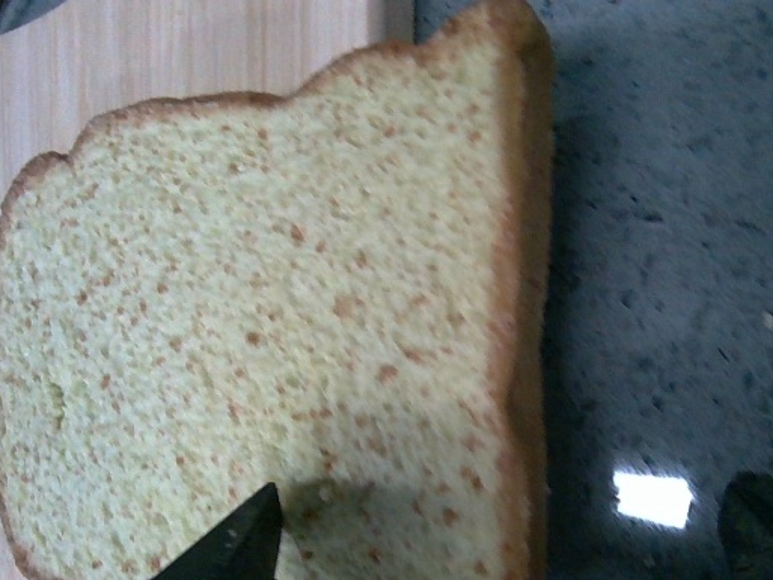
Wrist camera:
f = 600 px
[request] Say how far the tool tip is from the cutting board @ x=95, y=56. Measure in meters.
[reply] About 0.148 m from the cutting board @ x=95, y=56.
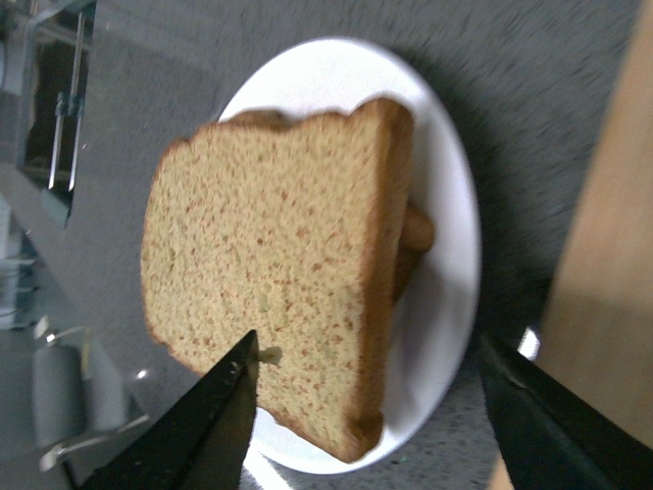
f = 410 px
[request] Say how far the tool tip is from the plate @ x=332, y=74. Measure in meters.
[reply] About 0.141 m from the plate @ x=332, y=74.
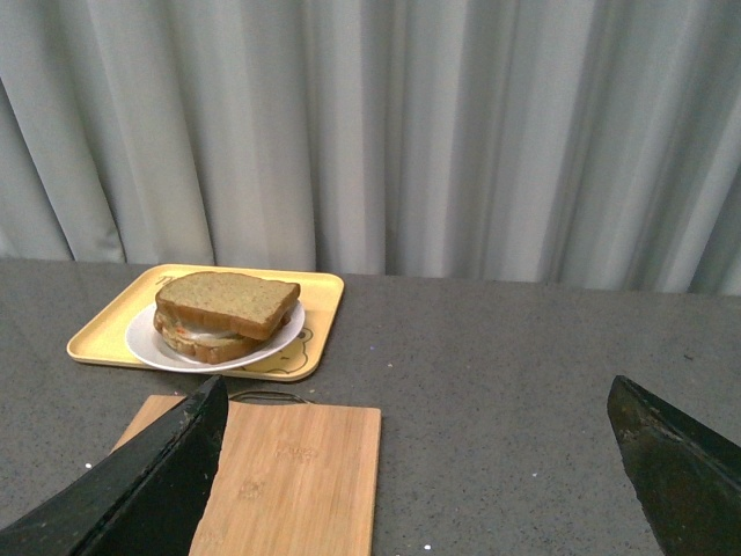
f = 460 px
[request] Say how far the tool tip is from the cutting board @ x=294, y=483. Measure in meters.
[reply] About 0.316 m from the cutting board @ x=294, y=483.
